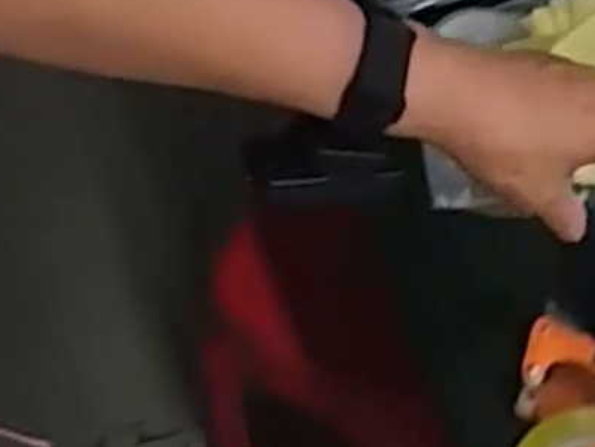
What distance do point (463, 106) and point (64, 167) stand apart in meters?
0.589

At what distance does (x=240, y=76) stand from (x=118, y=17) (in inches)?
2.23

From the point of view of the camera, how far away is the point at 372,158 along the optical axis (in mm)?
509

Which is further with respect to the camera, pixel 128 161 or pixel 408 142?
pixel 128 161

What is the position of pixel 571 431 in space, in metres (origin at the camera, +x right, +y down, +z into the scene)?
(0.156, 0.118, 0.625)

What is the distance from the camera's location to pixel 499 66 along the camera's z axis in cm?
50.6

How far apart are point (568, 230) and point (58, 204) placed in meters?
0.604

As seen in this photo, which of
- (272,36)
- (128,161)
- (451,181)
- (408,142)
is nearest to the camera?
(272,36)

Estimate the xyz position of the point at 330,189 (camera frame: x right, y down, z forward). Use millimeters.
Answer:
(31, -31, 1040)

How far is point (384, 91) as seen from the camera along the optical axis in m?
0.480

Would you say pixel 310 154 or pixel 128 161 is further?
pixel 128 161

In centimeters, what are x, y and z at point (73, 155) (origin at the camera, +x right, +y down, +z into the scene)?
(-19.4, -5.9, 101.3)

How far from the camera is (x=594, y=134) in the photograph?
1.706ft

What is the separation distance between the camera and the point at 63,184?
1.030 metres

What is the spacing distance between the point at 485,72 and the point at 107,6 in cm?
17.0

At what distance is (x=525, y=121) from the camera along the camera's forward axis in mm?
510

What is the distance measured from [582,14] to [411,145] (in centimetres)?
41.7

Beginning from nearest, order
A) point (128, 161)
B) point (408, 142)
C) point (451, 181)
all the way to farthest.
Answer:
1. point (408, 142)
2. point (451, 181)
3. point (128, 161)

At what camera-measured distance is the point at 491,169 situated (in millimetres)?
516

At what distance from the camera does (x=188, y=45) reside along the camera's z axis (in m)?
0.448

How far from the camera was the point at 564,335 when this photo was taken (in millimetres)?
647

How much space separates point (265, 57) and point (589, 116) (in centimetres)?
16.2
